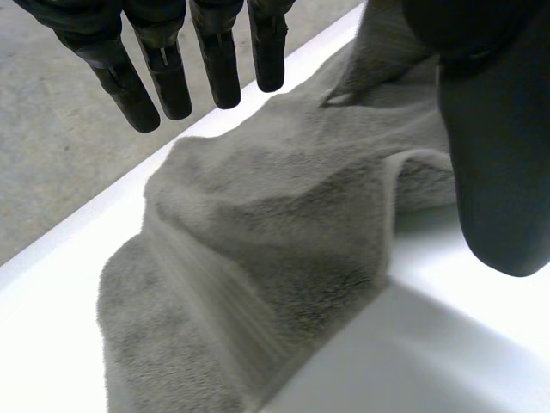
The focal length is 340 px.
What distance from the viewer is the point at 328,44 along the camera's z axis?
26.86 inches

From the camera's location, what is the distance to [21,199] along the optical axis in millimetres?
604

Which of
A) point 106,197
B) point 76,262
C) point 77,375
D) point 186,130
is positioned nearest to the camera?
point 77,375

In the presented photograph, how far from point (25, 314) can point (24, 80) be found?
41.9 centimetres

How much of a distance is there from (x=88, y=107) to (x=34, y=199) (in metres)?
0.20

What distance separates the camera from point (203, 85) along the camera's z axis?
0.71 metres

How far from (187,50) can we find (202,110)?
0.12m

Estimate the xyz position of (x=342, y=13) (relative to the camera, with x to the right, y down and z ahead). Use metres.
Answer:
(0.167, -0.490, 0.838)

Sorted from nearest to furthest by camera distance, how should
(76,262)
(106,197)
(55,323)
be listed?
(55,323), (76,262), (106,197)

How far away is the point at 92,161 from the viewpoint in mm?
647

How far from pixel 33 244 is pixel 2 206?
0.09 metres

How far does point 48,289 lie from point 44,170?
1.055ft

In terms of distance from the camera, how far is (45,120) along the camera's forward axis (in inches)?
23.42

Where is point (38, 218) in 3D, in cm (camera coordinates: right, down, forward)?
(-44.4, 1.6, 62.5)

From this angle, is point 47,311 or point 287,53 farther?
point 287,53

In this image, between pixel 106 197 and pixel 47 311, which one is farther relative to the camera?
pixel 106 197

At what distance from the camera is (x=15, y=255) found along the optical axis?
0.62m

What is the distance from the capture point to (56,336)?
29.2 cm

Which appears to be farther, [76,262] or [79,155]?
[79,155]

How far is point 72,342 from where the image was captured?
10.74 inches

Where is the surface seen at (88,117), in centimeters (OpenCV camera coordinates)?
(-35.0, -17.2, 62.5)

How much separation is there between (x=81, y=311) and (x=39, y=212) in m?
0.42

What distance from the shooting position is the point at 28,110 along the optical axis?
57.9 cm
